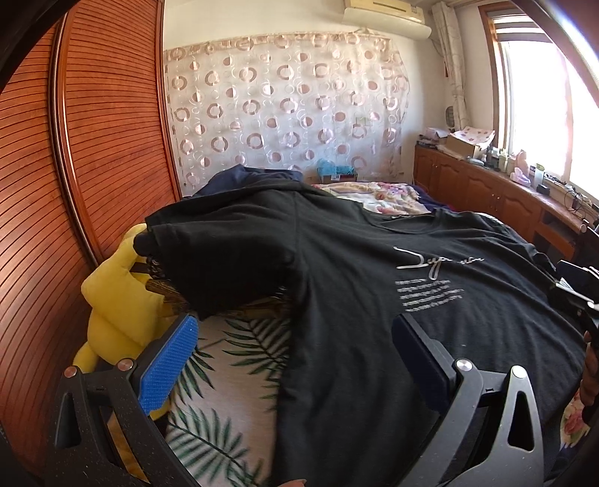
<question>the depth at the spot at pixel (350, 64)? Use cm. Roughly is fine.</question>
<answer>140 cm</answer>
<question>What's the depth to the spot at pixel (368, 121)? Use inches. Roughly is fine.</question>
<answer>66 in</answer>
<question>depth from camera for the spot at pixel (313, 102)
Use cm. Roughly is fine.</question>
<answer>159 cm</answer>
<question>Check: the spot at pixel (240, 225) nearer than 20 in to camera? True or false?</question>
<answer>true</answer>
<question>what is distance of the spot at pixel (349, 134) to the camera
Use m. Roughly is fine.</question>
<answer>1.74 m</answer>
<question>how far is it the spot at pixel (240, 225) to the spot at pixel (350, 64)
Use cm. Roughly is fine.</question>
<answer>199 cm</answer>
